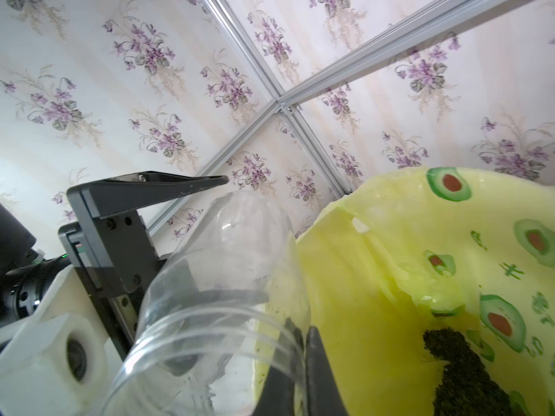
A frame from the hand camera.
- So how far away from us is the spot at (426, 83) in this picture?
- It's 394 mm away.
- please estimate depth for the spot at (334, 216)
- Around 290 mm.
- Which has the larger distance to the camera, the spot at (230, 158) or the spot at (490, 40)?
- The spot at (230, 158) is the farther one.
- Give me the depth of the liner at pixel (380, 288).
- It's roughly 318 mm from the lens.
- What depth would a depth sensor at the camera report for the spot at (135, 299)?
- The camera is 172 mm from the spot at (135, 299).
